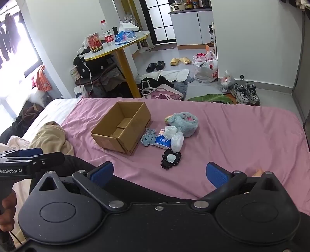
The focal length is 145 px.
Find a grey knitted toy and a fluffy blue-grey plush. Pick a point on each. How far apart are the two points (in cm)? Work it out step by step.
Grey knitted toy: at (148, 138), depth: about 50.9 cm
Fluffy blue-grey plush: at (184, 122), depth: about 46.7 cm
Difference in the image plane: about 13.2 cm
Depth difference = 50.9 - 46.7 = 4.2 cm
Distance = sqrt(difference in the image plane^2 + depth difference^2) = sqrt(13.2^2 + 4.2^2) = 13.9 cm
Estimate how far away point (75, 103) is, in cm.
91.8
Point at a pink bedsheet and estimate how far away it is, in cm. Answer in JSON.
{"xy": [242, 139], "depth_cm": 42.1}
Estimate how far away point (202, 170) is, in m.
0.394
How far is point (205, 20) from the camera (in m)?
1.774
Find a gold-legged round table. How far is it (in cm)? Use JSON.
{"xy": [120, 46], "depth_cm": 77.0}
